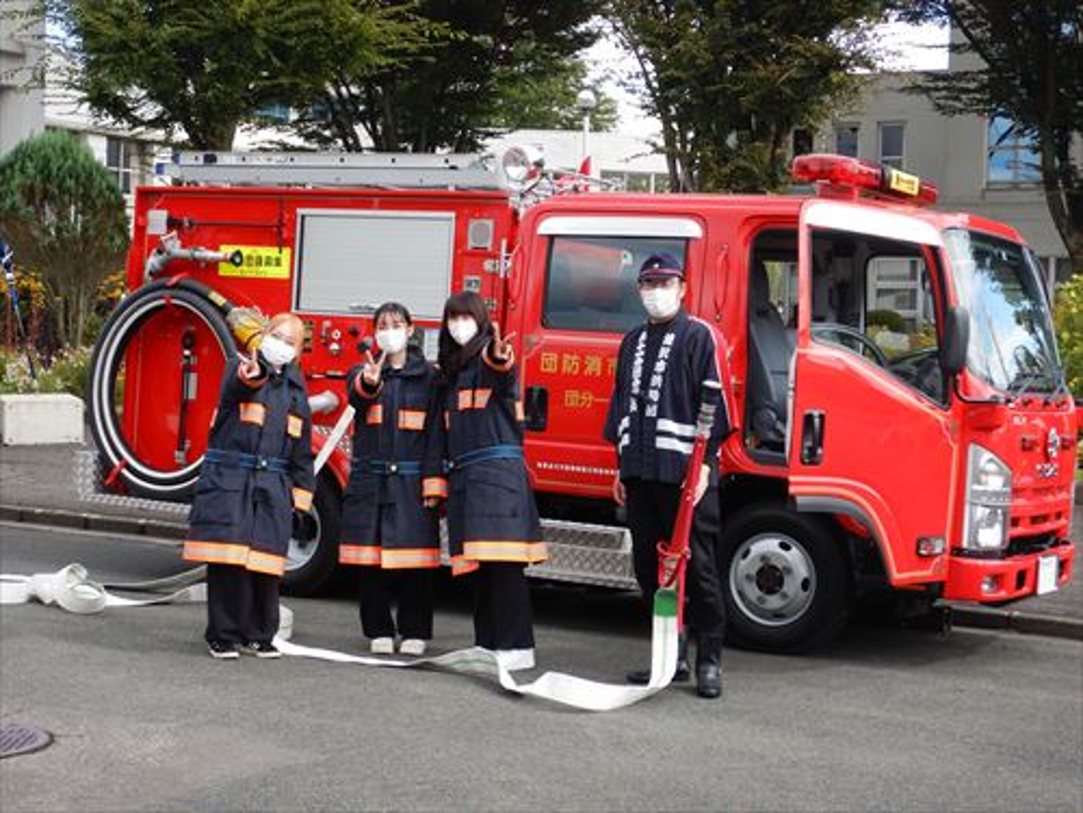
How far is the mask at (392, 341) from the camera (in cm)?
827.0
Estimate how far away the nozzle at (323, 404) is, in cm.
1020.0
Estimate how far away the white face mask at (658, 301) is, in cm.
780.0
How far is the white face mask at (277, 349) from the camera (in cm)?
808.0
